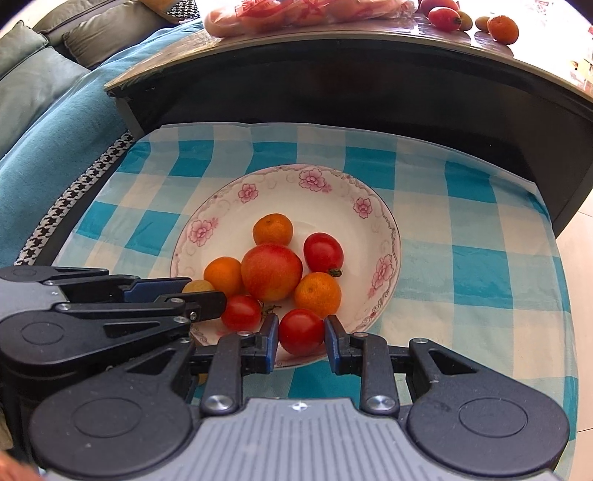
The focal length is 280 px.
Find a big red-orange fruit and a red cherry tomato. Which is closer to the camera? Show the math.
Big red-orange fruit: pixel (271, 271), depth ≈ 18.8 cm
Red cherry tomato: pixel (301, 331), depth ≈ 13.4 cm
Depths: 13.4 < 18.8
Closer: red cherry tomato
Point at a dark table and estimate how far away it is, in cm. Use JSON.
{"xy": [333, 55], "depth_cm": 19.6}
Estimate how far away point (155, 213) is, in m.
0.294
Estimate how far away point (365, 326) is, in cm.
16.3
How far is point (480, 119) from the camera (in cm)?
20.6
